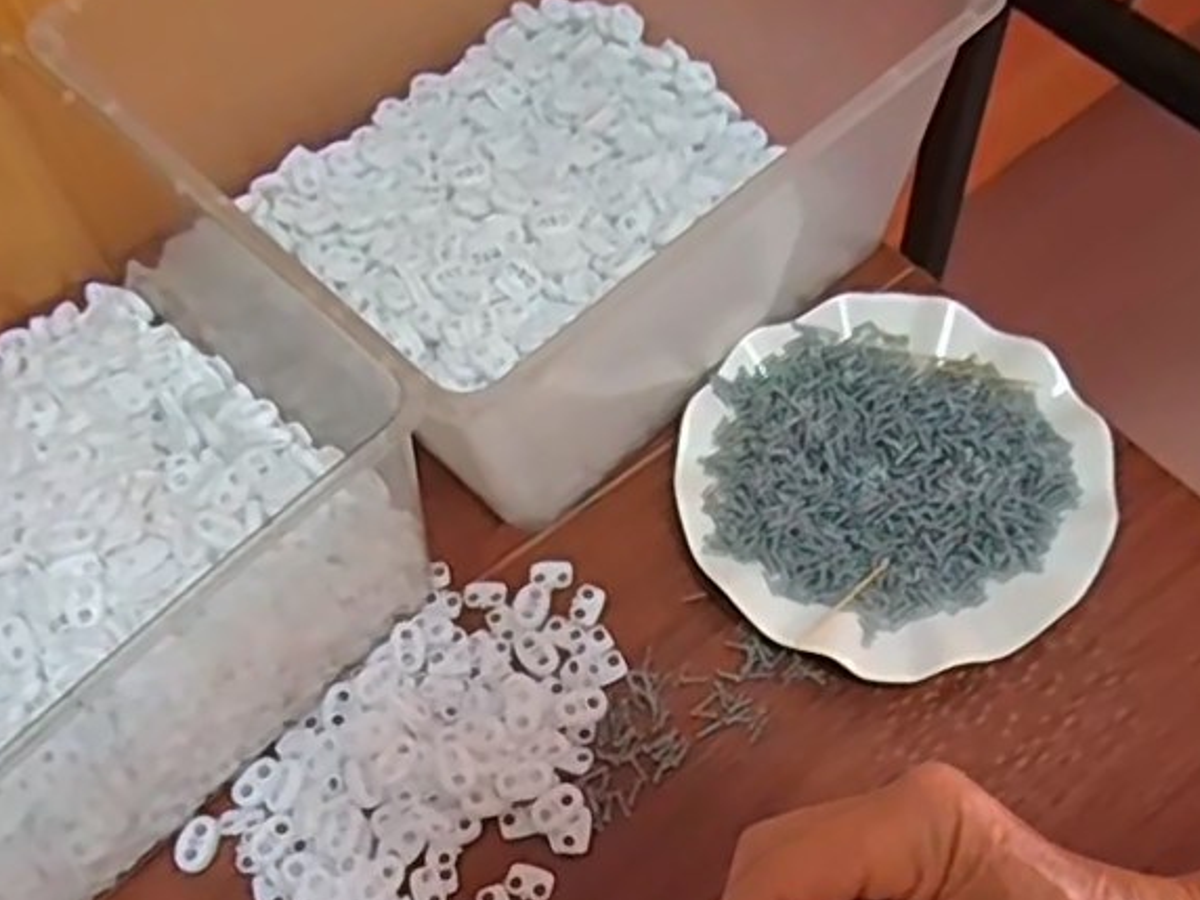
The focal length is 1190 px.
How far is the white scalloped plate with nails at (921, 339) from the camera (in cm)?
52.6
